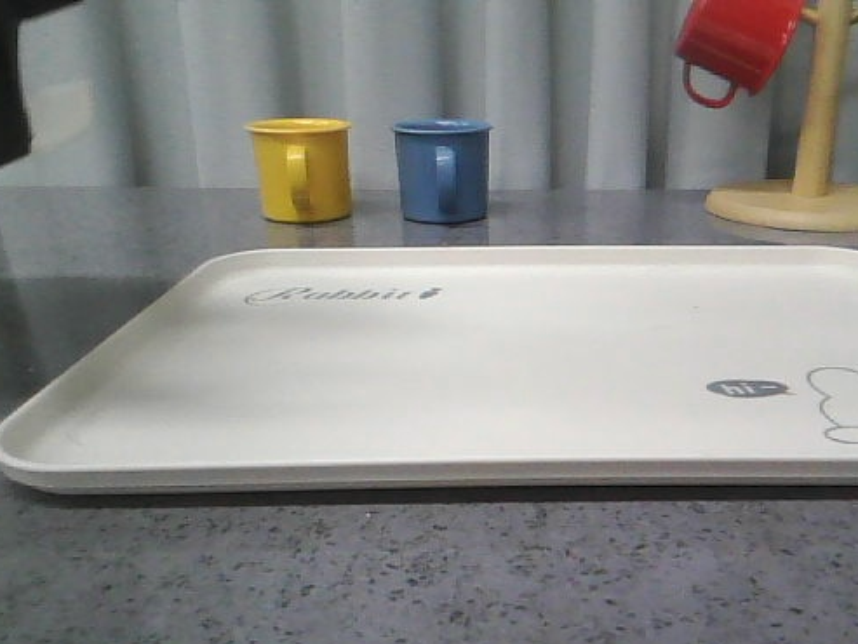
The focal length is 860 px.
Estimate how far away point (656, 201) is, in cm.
83.4
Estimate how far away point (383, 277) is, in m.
0.495
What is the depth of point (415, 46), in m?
0.738
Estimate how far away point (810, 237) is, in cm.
61.2
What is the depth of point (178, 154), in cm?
82.8
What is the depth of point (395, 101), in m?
0.745
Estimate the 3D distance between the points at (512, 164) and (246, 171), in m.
0.239
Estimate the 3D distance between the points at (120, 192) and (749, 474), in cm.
71.8
